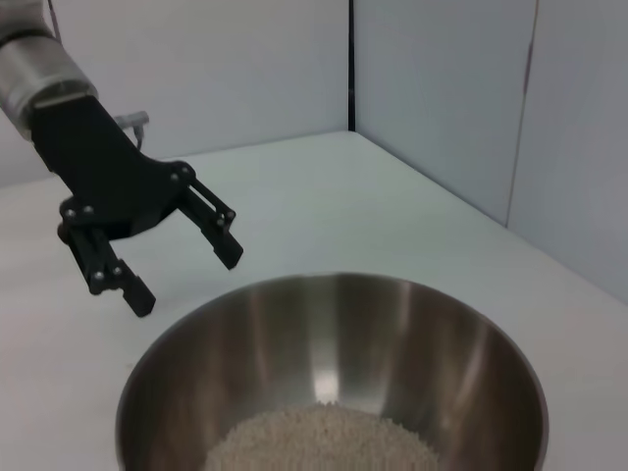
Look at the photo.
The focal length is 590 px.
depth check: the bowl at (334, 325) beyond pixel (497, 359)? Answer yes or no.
yes
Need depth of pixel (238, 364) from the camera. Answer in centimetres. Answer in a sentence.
Pixel (238, 364) has a depth from the camera of 41.5 cm.
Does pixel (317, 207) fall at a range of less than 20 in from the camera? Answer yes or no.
no
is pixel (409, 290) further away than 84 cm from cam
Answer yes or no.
no
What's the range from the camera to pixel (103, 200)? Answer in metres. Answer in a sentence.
Pixel (103, 200) has a depth from the camera of 0.372 m.
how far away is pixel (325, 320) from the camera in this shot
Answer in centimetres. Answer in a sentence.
Relative to the camera, pixel (325, 320) sits at a depth of 43.4 cm.
